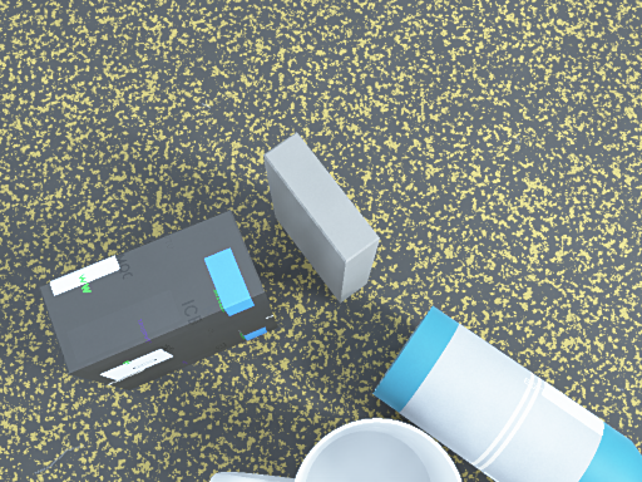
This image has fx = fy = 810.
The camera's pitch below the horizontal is 76 deg.
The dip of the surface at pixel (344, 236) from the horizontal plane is 0 deg.
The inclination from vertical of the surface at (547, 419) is 73 deg.
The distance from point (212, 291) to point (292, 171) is 60 mm.
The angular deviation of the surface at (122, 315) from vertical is 90 deg.
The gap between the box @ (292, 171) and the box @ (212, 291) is 24 mm.
